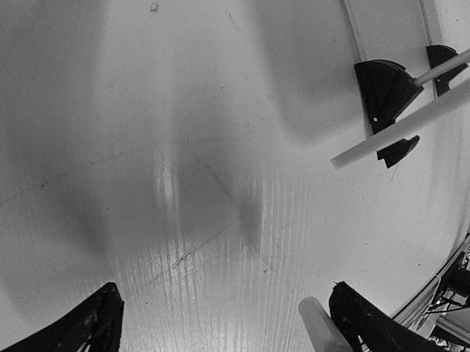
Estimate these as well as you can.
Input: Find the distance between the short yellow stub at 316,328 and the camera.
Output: about 0.079m
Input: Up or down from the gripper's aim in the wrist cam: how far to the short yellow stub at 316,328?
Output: 0.001m down
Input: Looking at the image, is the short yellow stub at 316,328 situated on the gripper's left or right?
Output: right
